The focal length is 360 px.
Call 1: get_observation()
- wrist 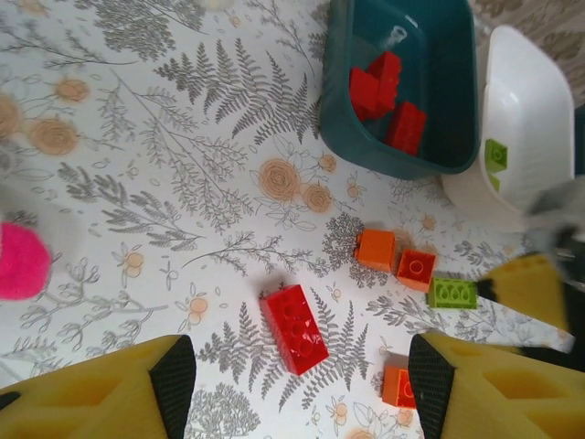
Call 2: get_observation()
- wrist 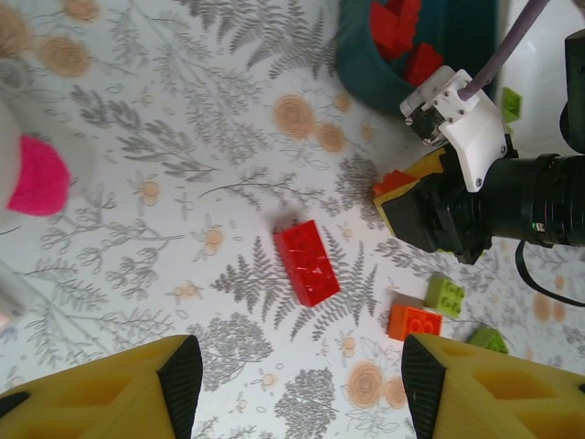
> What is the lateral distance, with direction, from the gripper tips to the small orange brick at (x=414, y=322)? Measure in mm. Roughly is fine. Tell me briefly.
Close to 109 mm to the right.
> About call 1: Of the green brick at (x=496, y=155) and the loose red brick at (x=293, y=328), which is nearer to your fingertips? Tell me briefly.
Closest is the loose red brick.
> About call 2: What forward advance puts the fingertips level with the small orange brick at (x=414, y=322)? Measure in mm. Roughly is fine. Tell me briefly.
Roughly 188 mm ahead of the tips.
